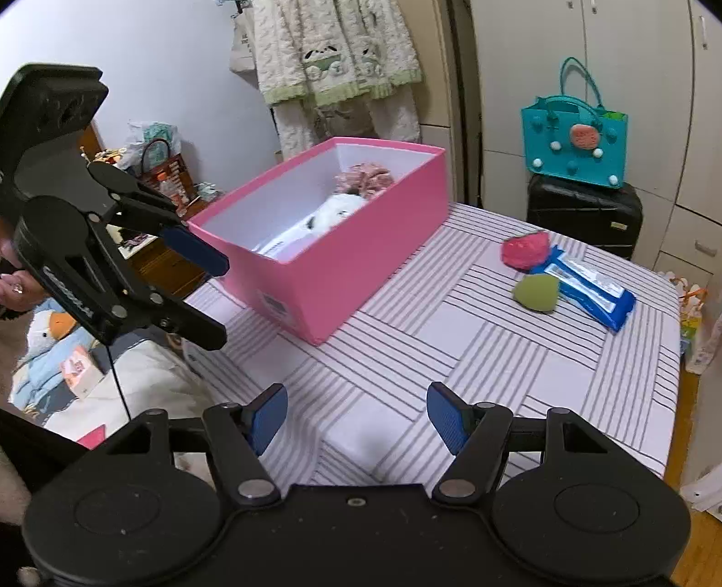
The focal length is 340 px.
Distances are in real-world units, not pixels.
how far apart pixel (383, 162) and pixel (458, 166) ~96.2 centimetres
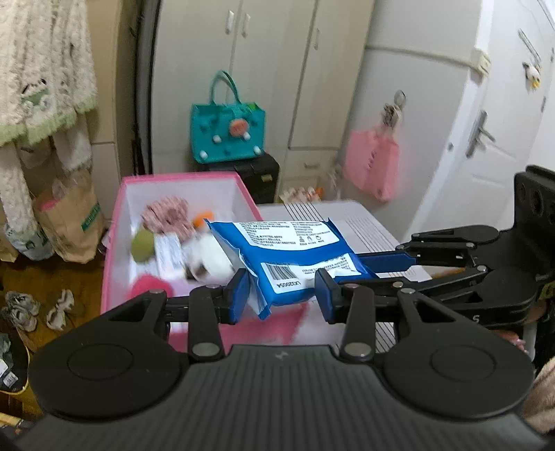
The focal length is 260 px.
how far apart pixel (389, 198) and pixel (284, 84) ~71.6 centimetres
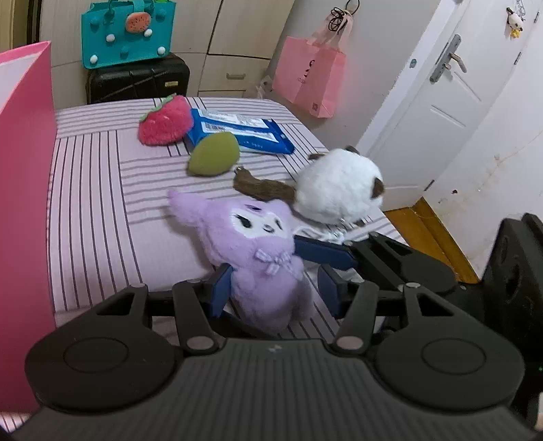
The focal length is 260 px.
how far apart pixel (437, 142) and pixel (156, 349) ~138.7 centimetres
